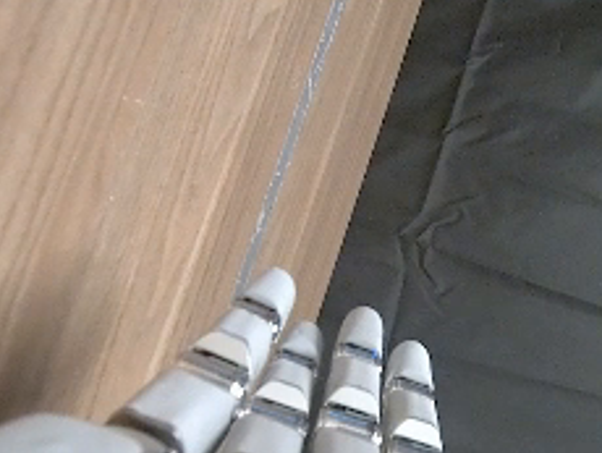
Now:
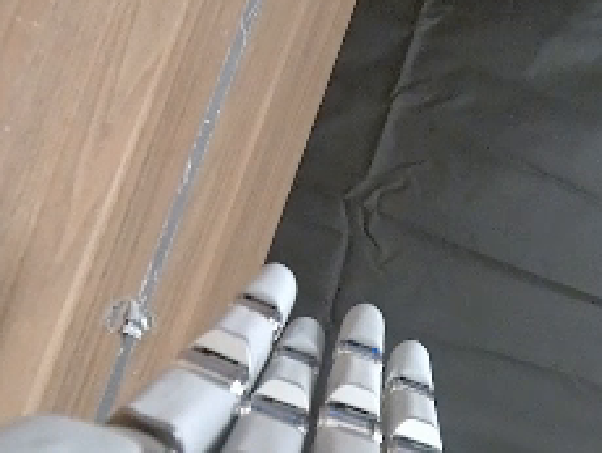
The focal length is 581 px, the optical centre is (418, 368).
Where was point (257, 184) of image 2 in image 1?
[318, 227]
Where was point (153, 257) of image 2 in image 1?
[227, 305]
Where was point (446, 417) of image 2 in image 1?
[504, 450]
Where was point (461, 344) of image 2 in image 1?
[516, 374]
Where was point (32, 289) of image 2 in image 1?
[127, 343]
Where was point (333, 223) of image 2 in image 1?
[389, 260]
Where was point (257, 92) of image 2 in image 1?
[320, 141]
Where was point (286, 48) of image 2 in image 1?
[346, 96]
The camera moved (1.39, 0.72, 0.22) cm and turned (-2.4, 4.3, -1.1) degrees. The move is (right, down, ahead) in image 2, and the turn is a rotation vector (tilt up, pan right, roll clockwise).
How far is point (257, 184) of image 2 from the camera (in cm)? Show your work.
Match in image 1: (318, 227)
Lens distortion: small, but non-square pixels can throw off triangulation
Estimated depth ≈ 50.1 cm
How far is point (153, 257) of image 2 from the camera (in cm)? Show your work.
Match in image 1: (227, 305)
Lens distortion: small, but non-square pixels can throw off triangulation
Estimated depth ≈ 33.6 cm
